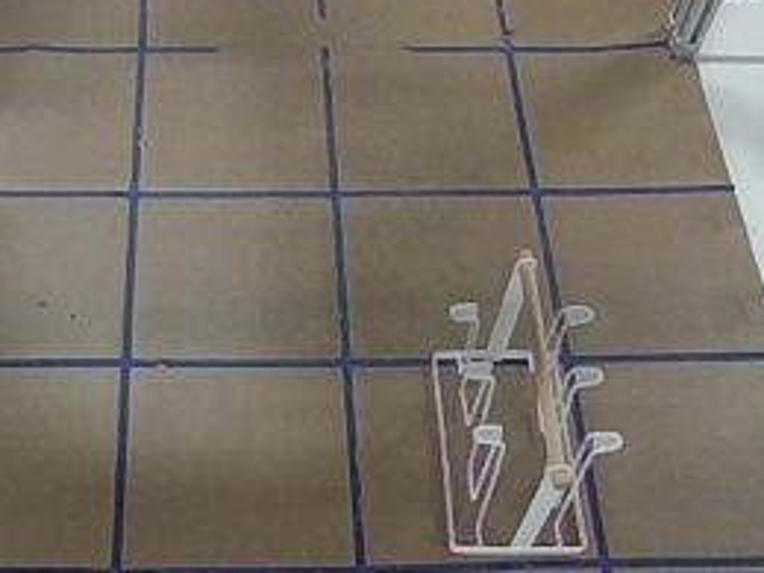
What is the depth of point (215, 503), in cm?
110.0
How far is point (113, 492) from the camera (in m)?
1.110
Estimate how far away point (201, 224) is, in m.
1.279
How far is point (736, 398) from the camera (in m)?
1.153
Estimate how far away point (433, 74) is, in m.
1.397
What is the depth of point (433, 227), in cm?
127.5
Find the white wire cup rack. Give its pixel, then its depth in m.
(512, 465), 1.114 m
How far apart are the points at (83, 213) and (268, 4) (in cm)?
42.6
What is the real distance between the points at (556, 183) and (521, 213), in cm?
6.7
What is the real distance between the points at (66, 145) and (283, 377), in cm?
42.6
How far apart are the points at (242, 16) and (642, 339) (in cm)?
68.1
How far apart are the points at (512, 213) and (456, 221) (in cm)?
6.9
